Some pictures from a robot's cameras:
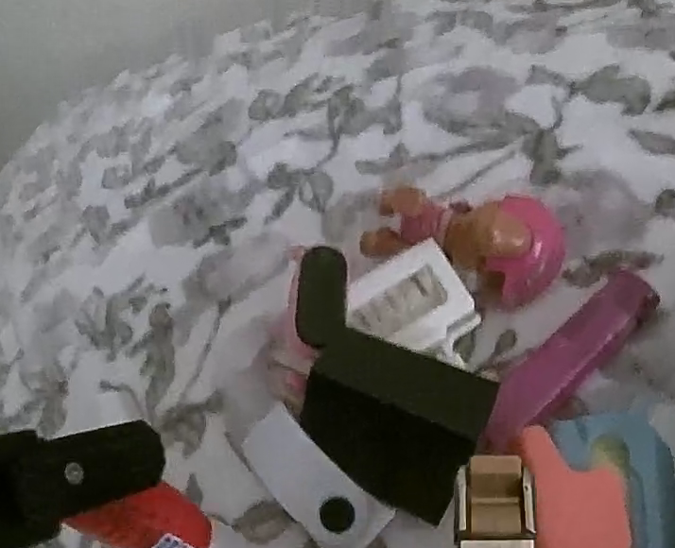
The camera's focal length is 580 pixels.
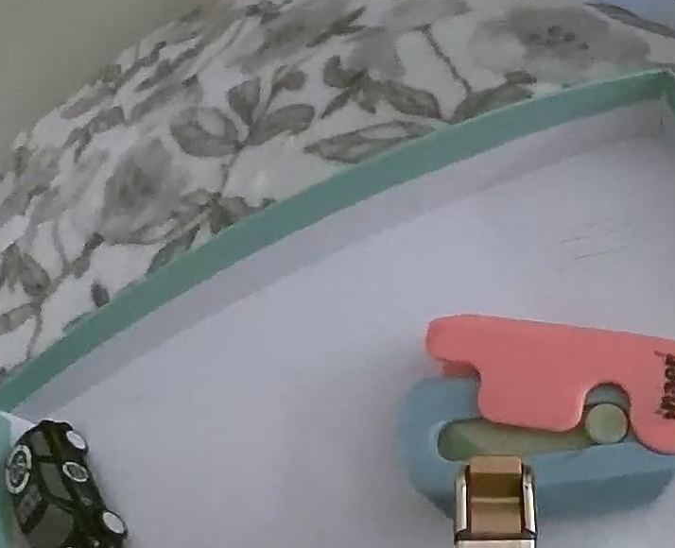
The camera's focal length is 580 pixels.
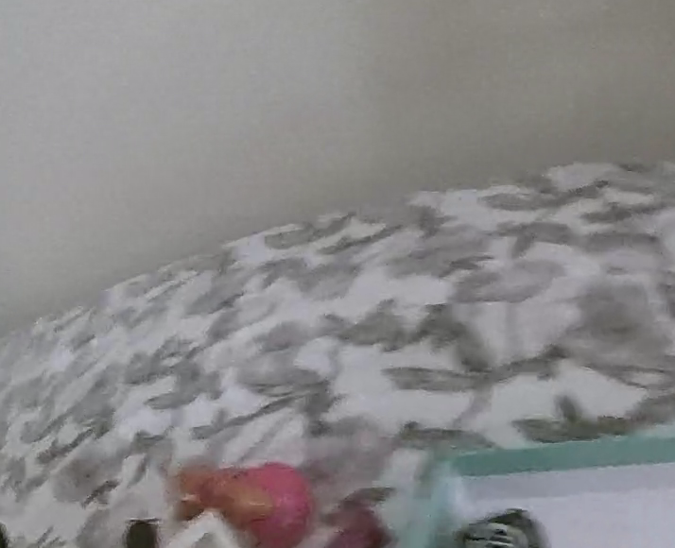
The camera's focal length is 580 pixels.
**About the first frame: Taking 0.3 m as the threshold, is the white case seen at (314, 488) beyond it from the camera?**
no

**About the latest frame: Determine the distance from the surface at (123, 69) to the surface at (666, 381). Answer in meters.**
0.57

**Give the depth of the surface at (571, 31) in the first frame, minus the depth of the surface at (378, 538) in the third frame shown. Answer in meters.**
0.11

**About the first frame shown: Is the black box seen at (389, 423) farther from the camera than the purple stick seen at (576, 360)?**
no

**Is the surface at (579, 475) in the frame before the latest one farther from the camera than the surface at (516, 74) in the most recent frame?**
no

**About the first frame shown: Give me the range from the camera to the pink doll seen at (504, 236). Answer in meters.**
0.19

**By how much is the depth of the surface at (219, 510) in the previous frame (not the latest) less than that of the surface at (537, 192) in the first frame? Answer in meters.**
0.07

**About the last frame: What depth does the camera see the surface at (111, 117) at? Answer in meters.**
0.60

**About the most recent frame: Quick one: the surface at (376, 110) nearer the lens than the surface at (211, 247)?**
yes

